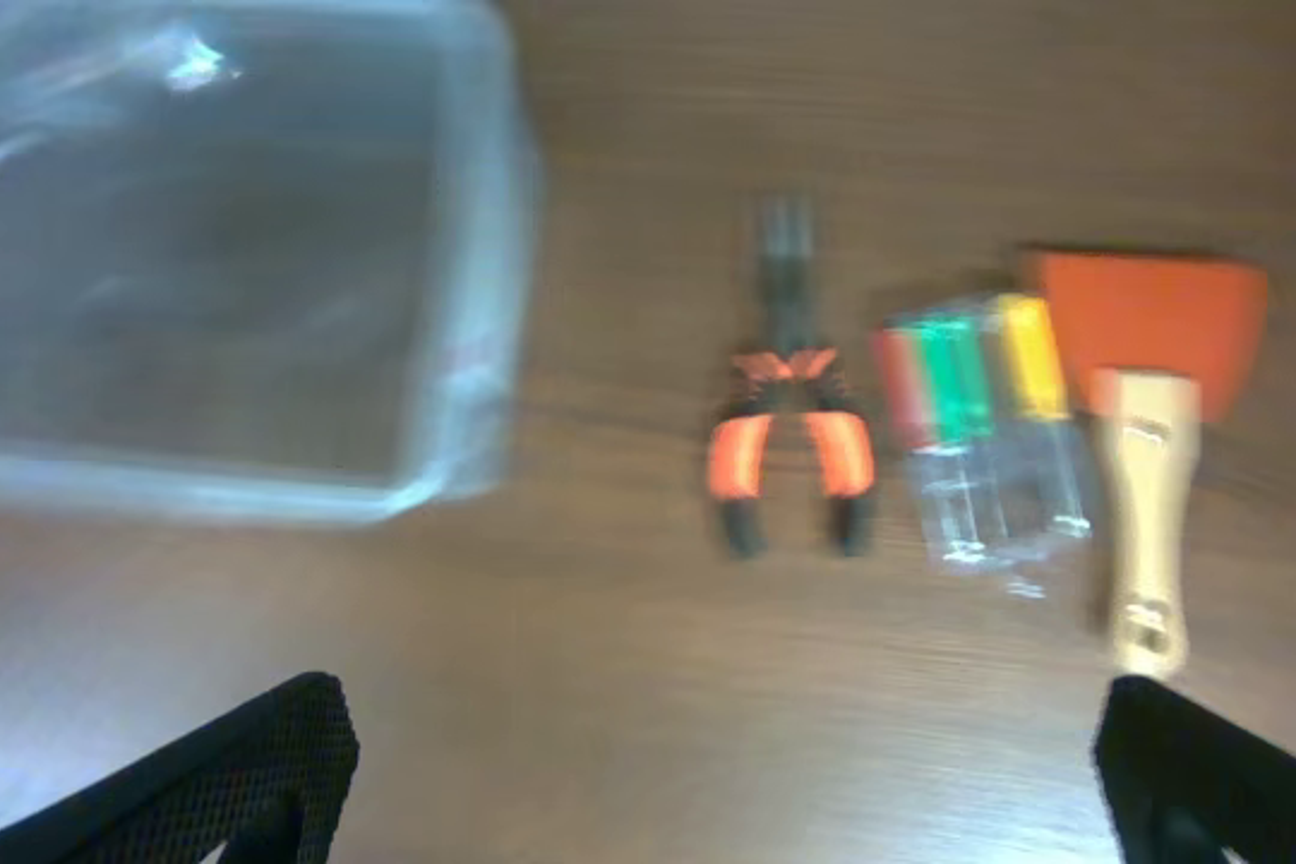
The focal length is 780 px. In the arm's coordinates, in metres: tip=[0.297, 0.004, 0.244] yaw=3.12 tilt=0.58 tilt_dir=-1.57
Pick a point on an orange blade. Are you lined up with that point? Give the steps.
Orange blade: at (1153, 313)
Going straight down, the gripper lands at: (732, 595)
Offset right in the image ≈ 0.188 m
Offset up in the image ≈ 0.125 m
Image right, in the arm's axes = (cos(yaw), sin(yaw)) = (cos(3.12), sin(3.12)) = (-1.000, 0.022)
Image up, in the arm's axes = (-sin(yaw), cos(yaw)) = (-0.022, -1.000)
Move = offset right × image right + offset up × image up = 0.188 × (-1.000, 0.022) + 0.125 × (-0.022, -1.000) = (-0.191, -0.121) m
Target = tip + move = (0.297, 0.004) + (-0.191, -0.121) = (0.106, -0.117) m
Length of the move = √((-0.191)² + (-0.121)²) = 0.226 m
Lined up (within 0.02 m)? 0.226 ≥ 0.02, so no
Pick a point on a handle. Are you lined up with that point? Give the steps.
Handle: at (1153, 399)
Going straight down, the gripper lands at: (732, 595)
Offset right in the image ≈ 0.183 m
Offset up in the image ≈ 0.085 m
Image right, in the arm's axes = (cos(yaw), sin(yaw)) = (cos(3.12), sin(3.12)) = (-1.000, 0.022)
Image up, in the arm's axes = (-sin(yaw), cos(yaw)) = (-0.022, -1.000)
Move = offset right × image right + offset up × image up = 0.183 × (-1.000, 0.022) + 0.085 × (-0.022, -1.000) = (-0.185, -0.081) m
Target = tip + move = (0.297, 0.004) + (-0.185, -0.081) = (0.112, -0.077) m
Length of the move = √((-0.185)² + (-0.081)²) = 0.202 m
Lined up (within 0.02 m)? 0.202 ≥ 0.02, so no
